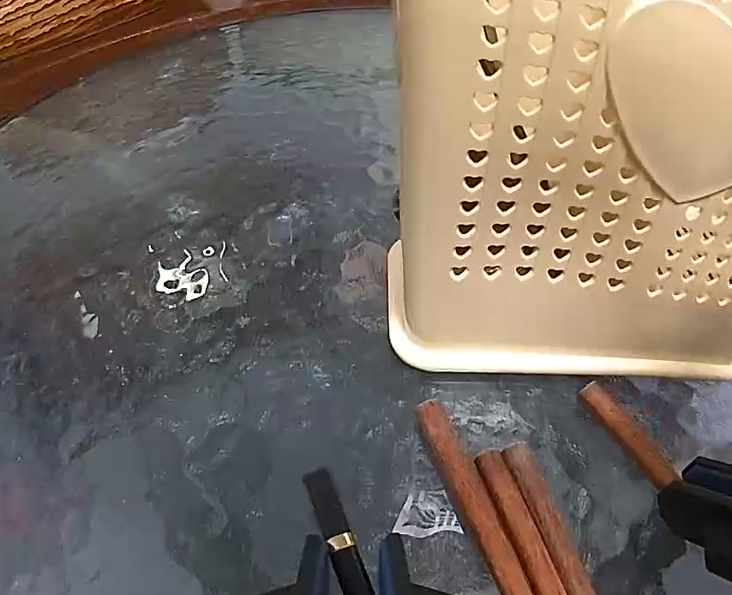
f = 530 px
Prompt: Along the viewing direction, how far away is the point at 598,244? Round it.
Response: 13 centimetres

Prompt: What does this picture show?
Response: A cream plastic container with heart-shaped holes sits on a dark, glossy tabletop near several reddish-brown sticks and a black stick with a gold band.

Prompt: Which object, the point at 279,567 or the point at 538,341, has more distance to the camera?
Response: The point at 538,341

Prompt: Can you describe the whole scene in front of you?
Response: A dark, reflective tabletop with a brown rim fills most of the view, and a cream container with rows of heart-shaped cutouts stands at the upper right. Below it lie several reddish-brown wooden-looking sticks. At the bottom, a black stick with a gold band is between the dark fingers of a gripper, and part of another gripper shows at the right edge.

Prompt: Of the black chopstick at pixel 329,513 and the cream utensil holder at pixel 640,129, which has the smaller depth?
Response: The cream utensil holder

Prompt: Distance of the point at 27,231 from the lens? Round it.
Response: 23 centimetres

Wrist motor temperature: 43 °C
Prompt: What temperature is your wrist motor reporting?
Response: 43 °C

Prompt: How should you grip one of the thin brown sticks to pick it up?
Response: Gently pinch it across its narrow width.

